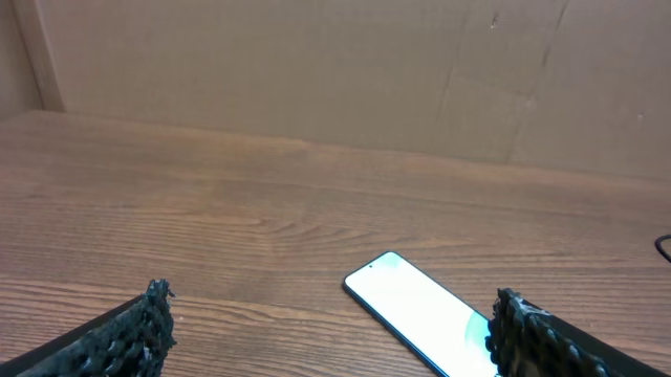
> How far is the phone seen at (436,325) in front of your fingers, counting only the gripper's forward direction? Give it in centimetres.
Approximately 13.8 centimetres
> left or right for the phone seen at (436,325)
Right
